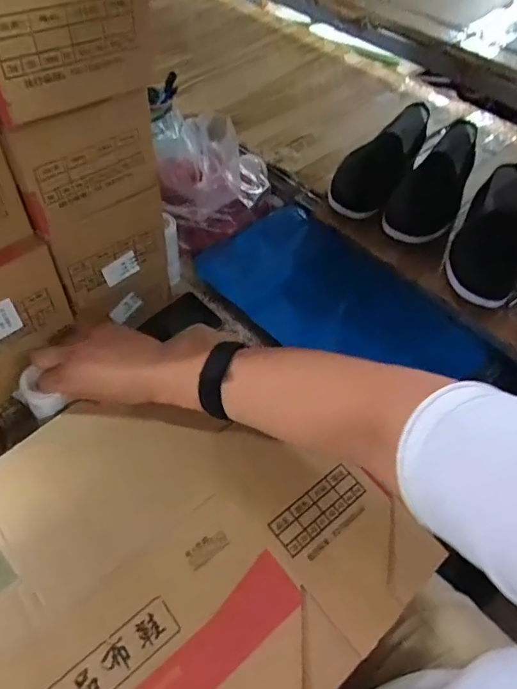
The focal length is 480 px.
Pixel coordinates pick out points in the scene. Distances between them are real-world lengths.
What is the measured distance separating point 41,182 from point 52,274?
0.095 meters

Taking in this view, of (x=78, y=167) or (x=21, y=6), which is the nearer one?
(x=21, y=6)

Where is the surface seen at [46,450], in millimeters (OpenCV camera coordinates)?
(-201, 100, 455)

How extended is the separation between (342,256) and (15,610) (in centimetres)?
61.8

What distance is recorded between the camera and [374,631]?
0.400 metres

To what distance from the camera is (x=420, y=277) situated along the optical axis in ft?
2.434

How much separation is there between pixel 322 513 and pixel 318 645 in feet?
0.351

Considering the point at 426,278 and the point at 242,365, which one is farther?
the point at 426,278

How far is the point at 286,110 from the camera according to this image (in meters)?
1.042

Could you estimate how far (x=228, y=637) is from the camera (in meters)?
0.393

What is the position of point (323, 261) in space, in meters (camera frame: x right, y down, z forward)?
(0.104, -0.133, 0.770)

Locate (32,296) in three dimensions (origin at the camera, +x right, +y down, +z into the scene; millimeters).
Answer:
(-218, -46, 465)

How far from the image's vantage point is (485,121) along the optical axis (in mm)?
1064

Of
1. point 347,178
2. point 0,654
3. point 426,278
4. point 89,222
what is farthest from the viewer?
point 347,178

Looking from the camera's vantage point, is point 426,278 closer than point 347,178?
Yes

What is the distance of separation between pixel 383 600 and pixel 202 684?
163 millimetres

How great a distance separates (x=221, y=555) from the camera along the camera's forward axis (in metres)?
0.424

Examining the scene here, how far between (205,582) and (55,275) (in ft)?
1.042

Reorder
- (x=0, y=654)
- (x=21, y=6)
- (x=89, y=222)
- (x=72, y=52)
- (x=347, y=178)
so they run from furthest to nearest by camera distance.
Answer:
(x=347, y=178)
(x=89, y=222)
(x=0, y=654)
(x=72, y=52)
(x=21, y=6)

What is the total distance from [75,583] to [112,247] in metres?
0.322

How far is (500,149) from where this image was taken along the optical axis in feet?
3.341

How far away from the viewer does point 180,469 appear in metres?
0.457

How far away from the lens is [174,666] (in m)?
0.379
